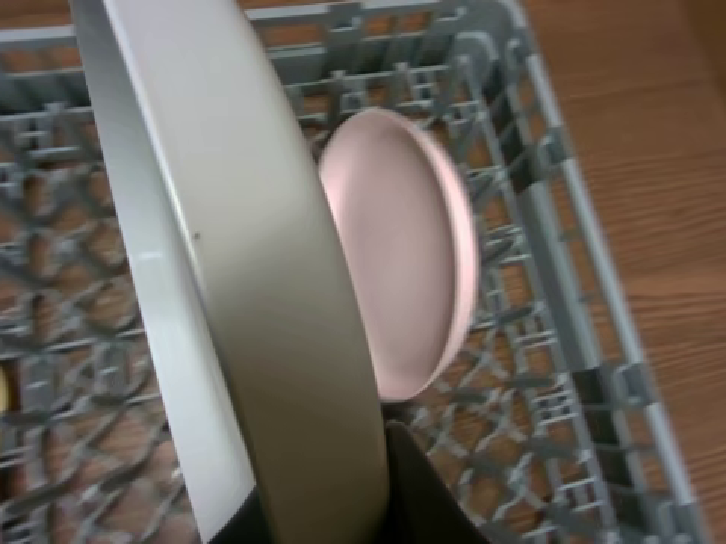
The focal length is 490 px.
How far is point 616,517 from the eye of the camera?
0.385m

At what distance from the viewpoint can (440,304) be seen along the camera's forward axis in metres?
0.273

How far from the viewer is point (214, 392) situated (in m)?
0.200

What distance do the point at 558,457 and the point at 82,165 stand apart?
1.534ft

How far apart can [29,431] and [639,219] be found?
561mm

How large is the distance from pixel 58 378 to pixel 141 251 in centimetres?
24.2

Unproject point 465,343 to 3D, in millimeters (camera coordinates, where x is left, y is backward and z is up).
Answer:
(-86, -417, -60)

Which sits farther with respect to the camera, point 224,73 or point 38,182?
point 38,182

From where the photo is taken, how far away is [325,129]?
449 millimetres

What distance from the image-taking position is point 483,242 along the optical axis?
1.438 feet

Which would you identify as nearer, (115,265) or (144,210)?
(144,210)

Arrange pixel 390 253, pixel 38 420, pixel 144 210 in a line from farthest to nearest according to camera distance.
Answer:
pixel 38 420 > pixel 390 253 > pixel 144 210

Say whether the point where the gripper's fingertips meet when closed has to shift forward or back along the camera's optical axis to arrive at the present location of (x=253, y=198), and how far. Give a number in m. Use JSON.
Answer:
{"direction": "back", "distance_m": 0.034}

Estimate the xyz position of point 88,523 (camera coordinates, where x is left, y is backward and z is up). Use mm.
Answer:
(200, -350, -184)

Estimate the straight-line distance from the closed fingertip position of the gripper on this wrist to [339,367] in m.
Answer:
0.038

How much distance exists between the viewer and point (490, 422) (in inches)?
15.94

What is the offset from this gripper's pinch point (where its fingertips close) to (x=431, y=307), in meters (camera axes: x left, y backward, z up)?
(-0.042, -0.186, 0.014)

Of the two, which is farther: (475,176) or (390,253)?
(475,176)

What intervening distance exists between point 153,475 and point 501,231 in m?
0.348

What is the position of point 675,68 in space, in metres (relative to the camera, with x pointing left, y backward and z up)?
(-0.341, -0.540, 0.222)

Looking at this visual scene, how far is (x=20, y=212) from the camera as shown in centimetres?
38.3

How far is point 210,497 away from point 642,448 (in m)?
0.310

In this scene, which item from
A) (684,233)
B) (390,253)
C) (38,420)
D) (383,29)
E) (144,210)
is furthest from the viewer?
(684,233)

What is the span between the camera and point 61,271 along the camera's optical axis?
0.391m

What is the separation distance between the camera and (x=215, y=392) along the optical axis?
0.657 ft

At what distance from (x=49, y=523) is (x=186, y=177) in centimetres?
40.6

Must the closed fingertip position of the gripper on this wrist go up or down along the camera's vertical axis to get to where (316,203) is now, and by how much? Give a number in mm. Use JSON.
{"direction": "up", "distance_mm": 43}
